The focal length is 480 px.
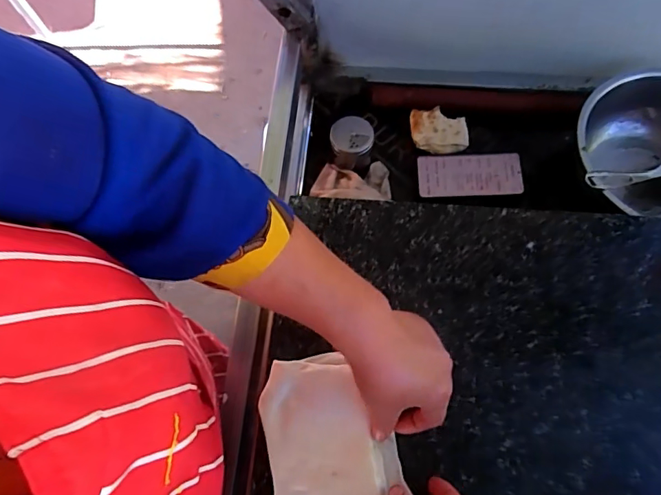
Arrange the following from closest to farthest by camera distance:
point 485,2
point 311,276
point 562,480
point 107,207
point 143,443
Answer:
point 143,443
point 107,207
point 311,276
point 562,480
point 485,2

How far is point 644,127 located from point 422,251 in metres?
0.49

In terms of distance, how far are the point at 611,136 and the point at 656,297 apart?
1.200 feet

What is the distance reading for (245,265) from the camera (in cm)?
31.0

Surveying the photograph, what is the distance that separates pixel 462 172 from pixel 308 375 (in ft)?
1.37

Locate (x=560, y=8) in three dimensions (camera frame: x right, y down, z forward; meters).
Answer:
(0.333, -0.346, 0.676)

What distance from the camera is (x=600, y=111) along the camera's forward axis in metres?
0.70

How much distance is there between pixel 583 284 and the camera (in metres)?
0.48

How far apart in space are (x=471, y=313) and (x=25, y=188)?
1.278 feet

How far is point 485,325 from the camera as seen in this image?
1.551 feet

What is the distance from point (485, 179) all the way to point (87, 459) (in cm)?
65.3

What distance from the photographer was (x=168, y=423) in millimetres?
221

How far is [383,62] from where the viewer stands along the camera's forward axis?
2.645ft

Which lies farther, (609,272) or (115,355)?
(609,272)

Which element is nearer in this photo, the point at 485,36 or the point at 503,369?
the point at 503,369

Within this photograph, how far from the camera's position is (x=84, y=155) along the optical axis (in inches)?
9.29

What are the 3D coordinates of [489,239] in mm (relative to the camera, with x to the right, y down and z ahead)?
(168, -9, 500)

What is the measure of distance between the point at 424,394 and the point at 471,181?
413 millimetres

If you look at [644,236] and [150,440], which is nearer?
[150,440]

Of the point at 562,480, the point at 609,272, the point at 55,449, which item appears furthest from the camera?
the point at 609,272

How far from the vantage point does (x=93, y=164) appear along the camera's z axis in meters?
0.24

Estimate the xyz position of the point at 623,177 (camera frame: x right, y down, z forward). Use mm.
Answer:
(401, -95, 639)

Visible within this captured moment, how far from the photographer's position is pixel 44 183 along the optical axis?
0.22 m
